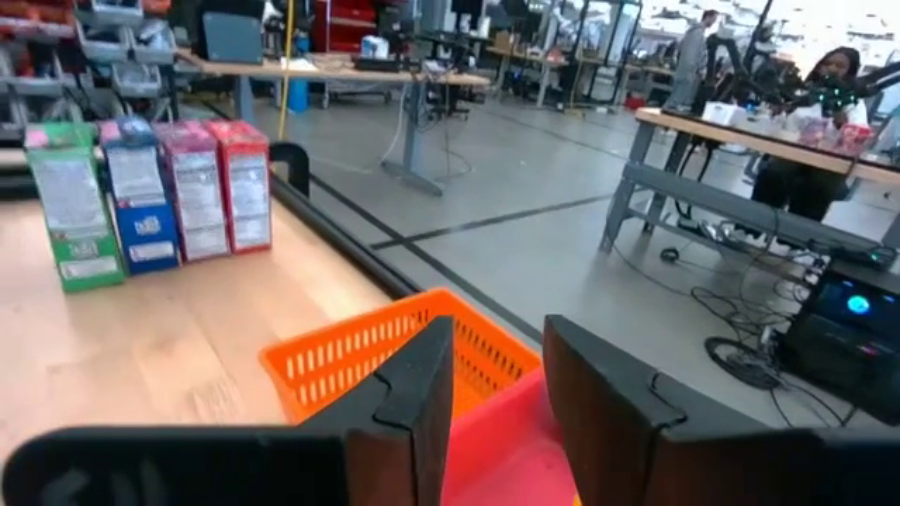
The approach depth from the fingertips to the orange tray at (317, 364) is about 16 cm.
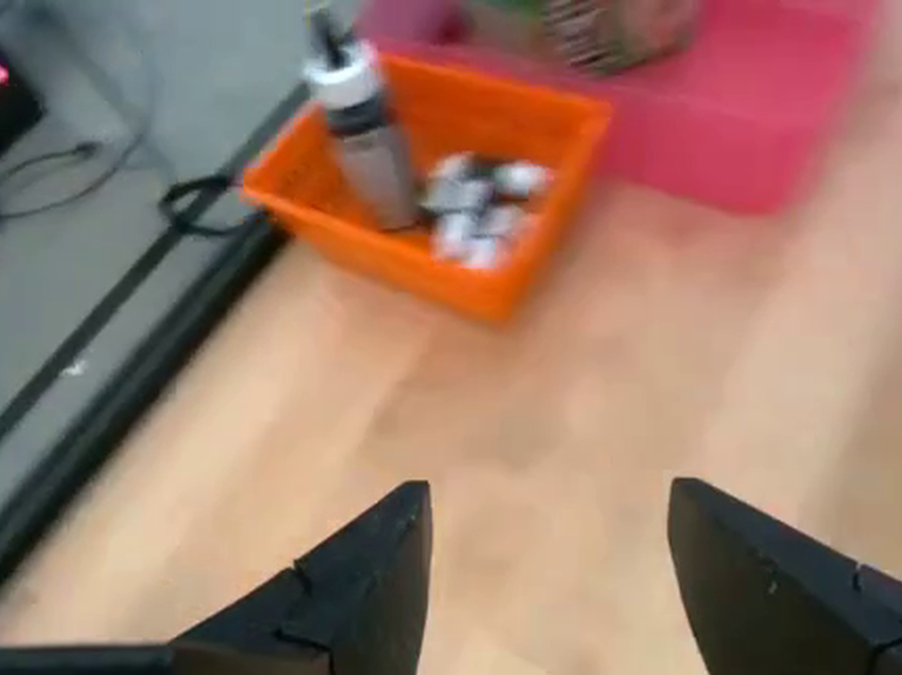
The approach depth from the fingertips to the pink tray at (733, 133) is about 23 cm.
